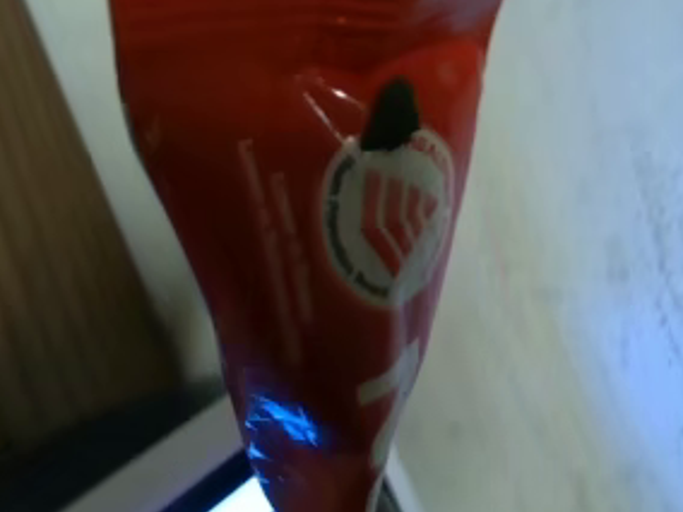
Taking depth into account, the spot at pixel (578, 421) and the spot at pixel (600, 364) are 1.6cm apart.
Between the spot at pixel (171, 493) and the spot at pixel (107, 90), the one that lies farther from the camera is the spot at pixel (107, 90).
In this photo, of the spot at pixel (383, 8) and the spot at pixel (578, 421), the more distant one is the spot at pixel (578, 421).
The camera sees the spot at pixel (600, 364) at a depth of 17.5cm.
